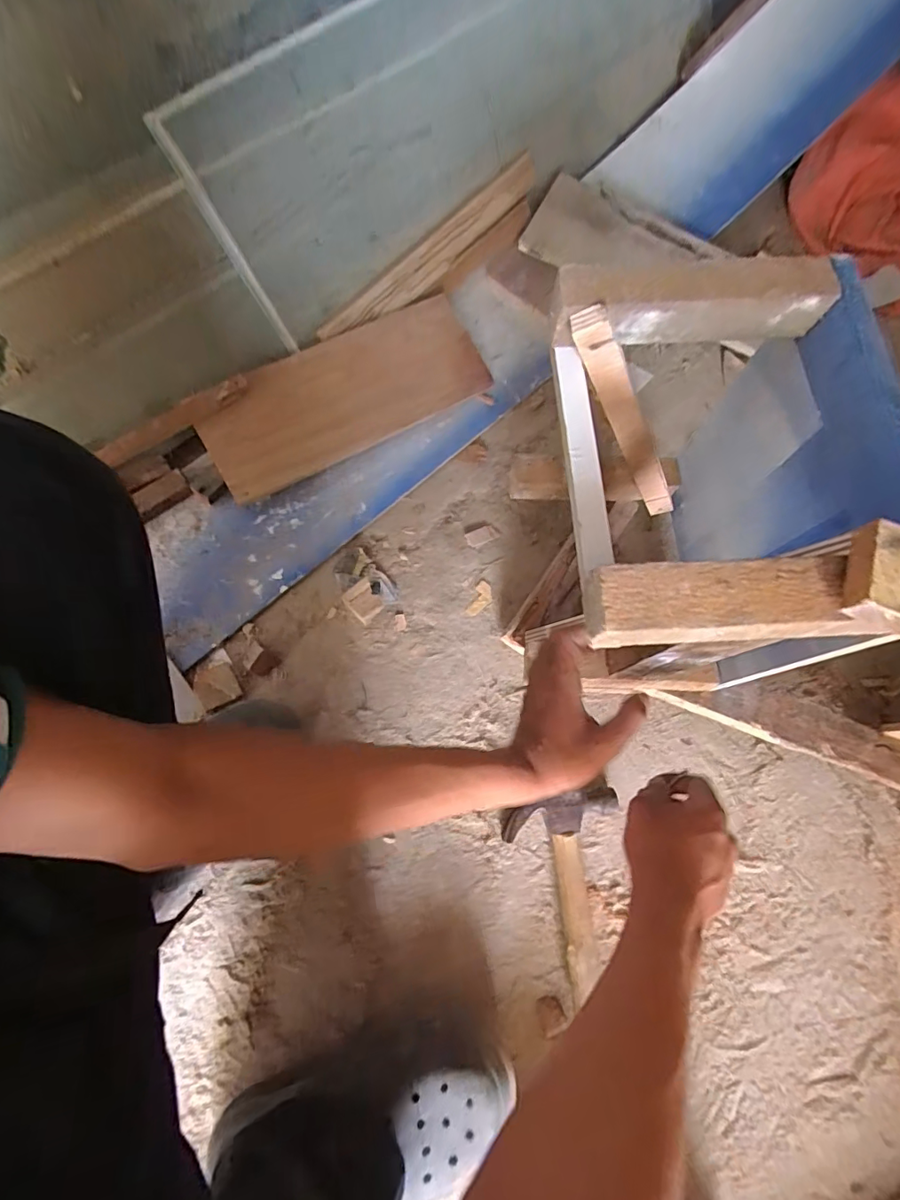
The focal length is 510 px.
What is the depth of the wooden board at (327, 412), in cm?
67.4
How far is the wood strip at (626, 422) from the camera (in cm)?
48.9
